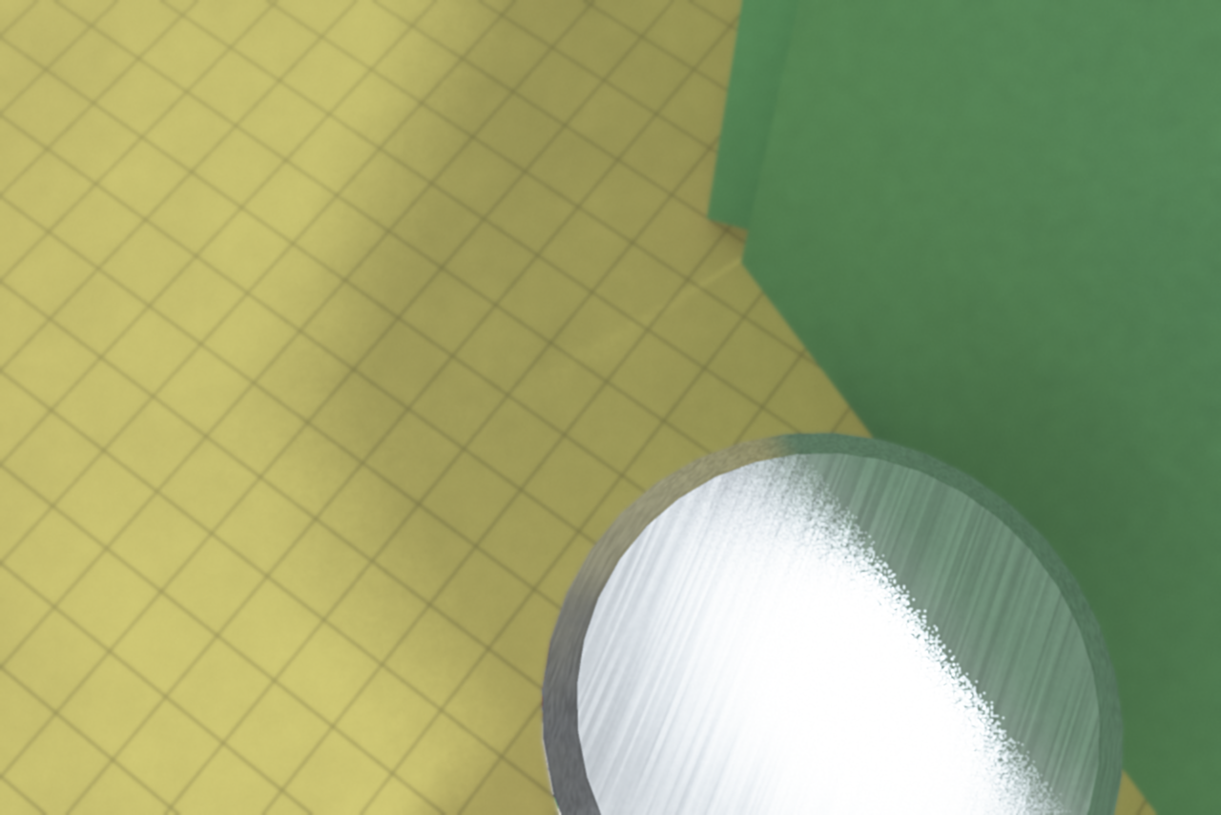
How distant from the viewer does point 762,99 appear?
26.3 centimetres

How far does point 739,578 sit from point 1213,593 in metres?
0.09

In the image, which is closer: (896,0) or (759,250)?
(896,0)

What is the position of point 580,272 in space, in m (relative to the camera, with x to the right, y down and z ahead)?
(-0.007, -0.030, 0.309)

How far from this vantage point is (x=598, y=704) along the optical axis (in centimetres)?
15.6

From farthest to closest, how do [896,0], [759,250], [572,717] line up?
[759,250], [896,0], [572,717]

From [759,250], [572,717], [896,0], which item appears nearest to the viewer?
[572,717]

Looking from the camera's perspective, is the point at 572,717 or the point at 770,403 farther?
the point at 770,403

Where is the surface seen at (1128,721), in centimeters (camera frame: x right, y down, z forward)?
(9.5, 5.8, 25.9)

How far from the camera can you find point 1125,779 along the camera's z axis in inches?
10.75

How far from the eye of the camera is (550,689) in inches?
6.27

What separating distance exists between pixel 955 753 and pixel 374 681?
150 millimetres

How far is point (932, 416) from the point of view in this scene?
0.866ft

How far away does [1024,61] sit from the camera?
0.589 ft

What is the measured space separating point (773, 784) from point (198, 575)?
0.544 ft

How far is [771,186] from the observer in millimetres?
273

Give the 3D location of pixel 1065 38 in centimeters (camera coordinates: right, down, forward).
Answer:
(5.5, -4.4, 17.0)

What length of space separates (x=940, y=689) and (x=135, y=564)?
0.605 ft

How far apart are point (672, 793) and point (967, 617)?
3.9 cm

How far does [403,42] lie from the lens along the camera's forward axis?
329 mm

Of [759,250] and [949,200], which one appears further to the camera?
[759,250]

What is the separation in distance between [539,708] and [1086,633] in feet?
0.45

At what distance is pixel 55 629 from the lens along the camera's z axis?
0.28 meters
